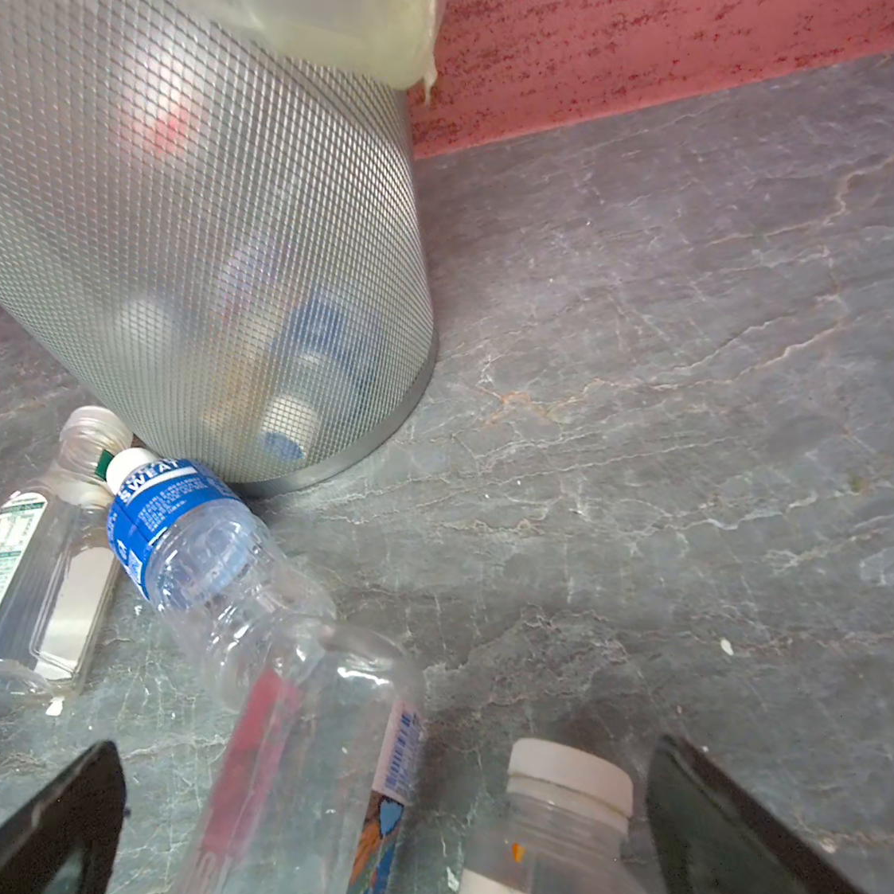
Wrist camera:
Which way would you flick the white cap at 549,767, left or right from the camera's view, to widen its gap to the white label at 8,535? right
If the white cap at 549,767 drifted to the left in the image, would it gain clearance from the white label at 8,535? no
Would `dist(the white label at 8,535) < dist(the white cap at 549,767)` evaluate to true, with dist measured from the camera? no
